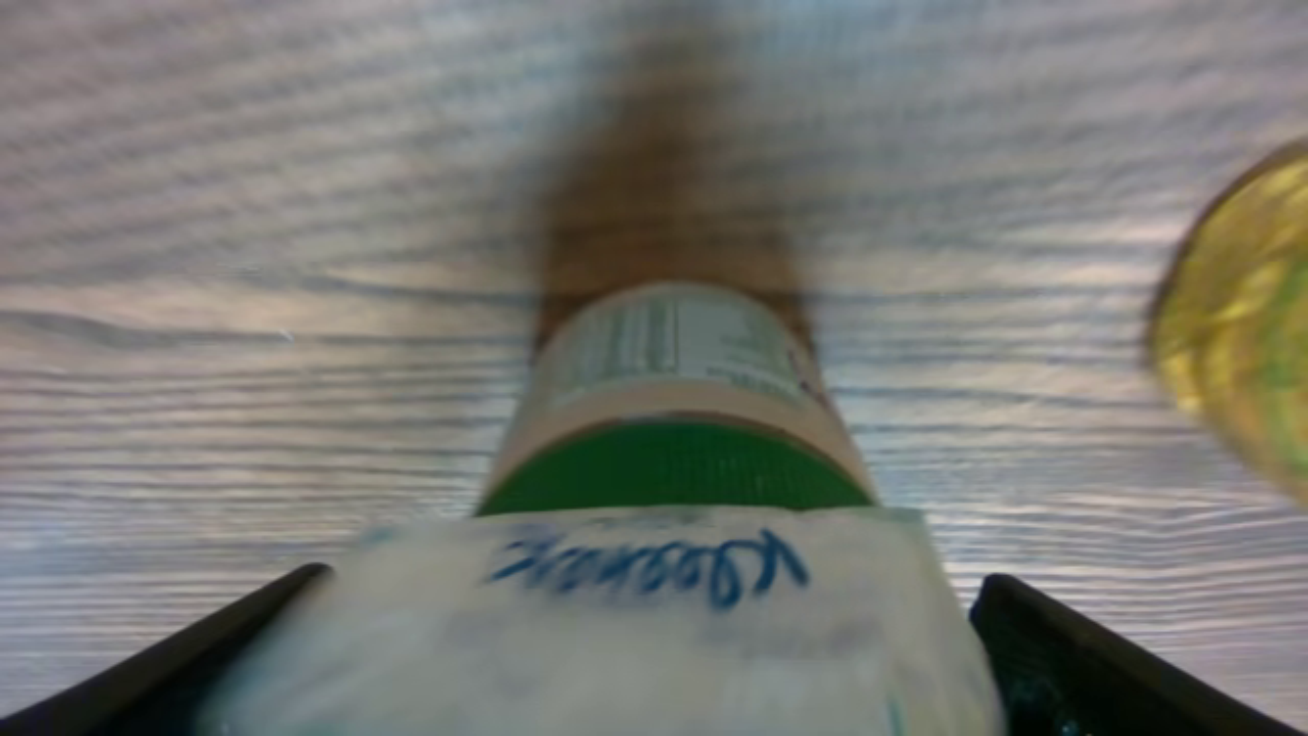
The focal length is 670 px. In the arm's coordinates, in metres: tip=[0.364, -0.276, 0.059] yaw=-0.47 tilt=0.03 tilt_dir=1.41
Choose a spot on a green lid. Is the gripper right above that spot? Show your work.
Green lid: pixel (679, 461)
Spot straight below the gripper: (656, 402)
Offset right in the image ~ 0.004 m
Offset up in the image ~ 0.023 m (measured parallel to the ground, though from here the point appears below the landing spot)
Image right, in the arm's axes = (cos(yaw), sin(yaw)) = (cos(-0.47), sin(-0.47)) = (0.892, -0.453)
Image up, in the arm's axes = (-sin(yaw), cos(yaw)) = (0.453, 0.892)
Move = offset right * image right + offset up * image up = 0.004 * (0.892, -0.453) + 0.023 * (0.453, 0.892) = (0.014, 0.019) m
Target = tip + move = (0.364, -0.276) + (0.014, 0.019) = (0.378, -0.257) m
Distance to move = sqrt(0.014**2 + 0.019**2) = 0.024 m
Lined up (within 0.02 m)? 0.024 >= 0.02, so no
